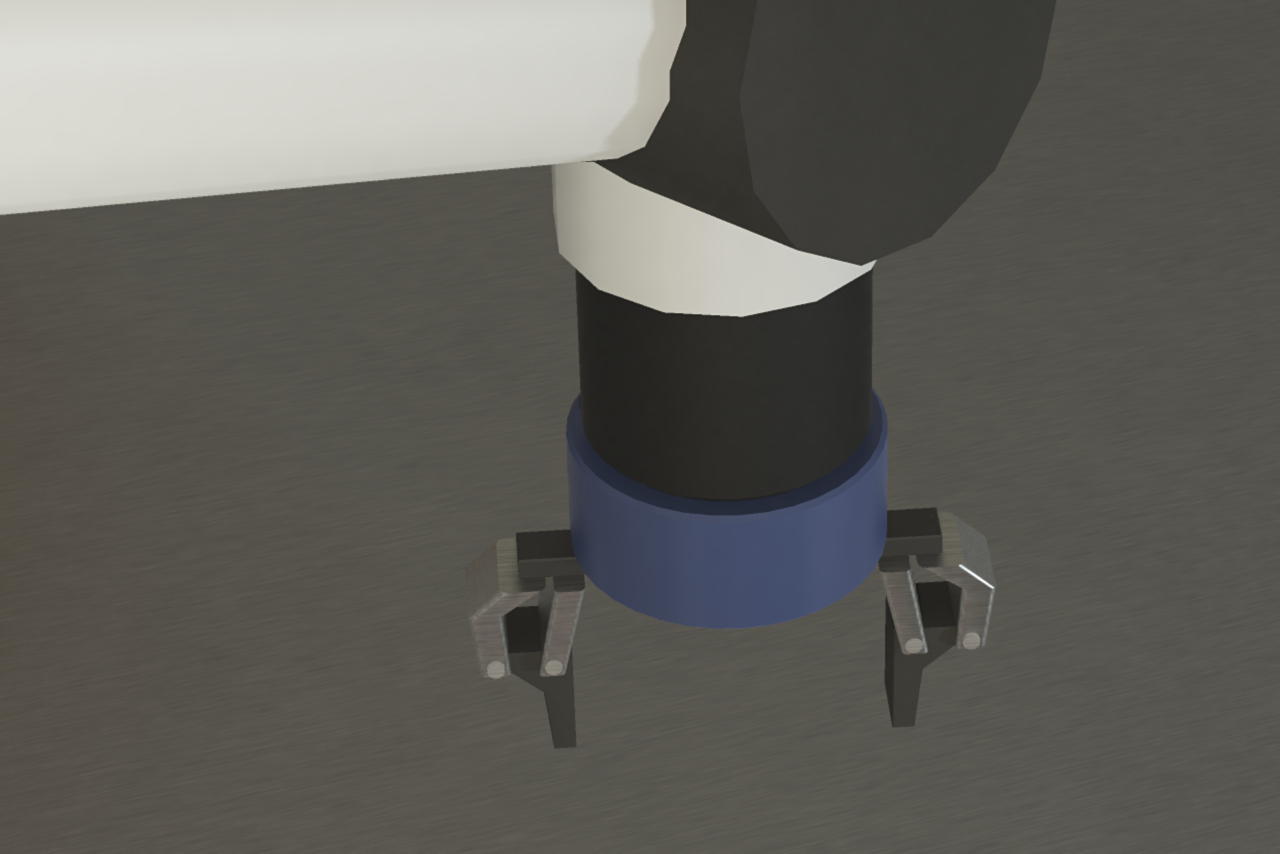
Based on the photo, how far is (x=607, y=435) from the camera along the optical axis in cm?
108.2

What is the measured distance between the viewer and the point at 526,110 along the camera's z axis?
0.95 m

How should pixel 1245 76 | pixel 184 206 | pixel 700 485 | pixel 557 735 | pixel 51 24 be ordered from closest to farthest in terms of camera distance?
pixel 51 24, pixel 700 485, pixel 557 735, pixel 184 206, pixel 1245 76

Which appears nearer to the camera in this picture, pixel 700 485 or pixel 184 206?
pixel 700 485

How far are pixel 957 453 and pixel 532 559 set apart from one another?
3.371 ft

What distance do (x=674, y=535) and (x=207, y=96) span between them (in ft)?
0.79

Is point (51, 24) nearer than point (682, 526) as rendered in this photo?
Yes

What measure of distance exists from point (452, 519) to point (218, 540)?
0.11m

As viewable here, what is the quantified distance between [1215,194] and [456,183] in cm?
42.2

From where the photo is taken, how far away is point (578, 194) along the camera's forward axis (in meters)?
1.04

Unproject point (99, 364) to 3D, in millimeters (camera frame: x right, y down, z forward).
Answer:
(-272, -31, 2203)

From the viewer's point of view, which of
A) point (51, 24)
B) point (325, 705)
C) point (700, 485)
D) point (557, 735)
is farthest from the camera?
point (325, 705)

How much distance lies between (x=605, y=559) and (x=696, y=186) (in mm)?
139

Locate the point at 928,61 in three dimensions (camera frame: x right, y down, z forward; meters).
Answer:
(0.066, -0.084, 1.001)

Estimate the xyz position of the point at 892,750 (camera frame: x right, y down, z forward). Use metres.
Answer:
(0.108, 0.138, 1.870)

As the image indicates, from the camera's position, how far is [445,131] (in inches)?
36.85

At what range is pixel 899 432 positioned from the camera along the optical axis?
7.057ft

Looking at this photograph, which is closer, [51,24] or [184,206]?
[51,24]

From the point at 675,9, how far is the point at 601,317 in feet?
0.39

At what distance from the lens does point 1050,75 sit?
102.08 inches

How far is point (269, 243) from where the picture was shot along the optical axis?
2.34m

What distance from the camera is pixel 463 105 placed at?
36.68 inches

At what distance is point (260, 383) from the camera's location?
218.6cm
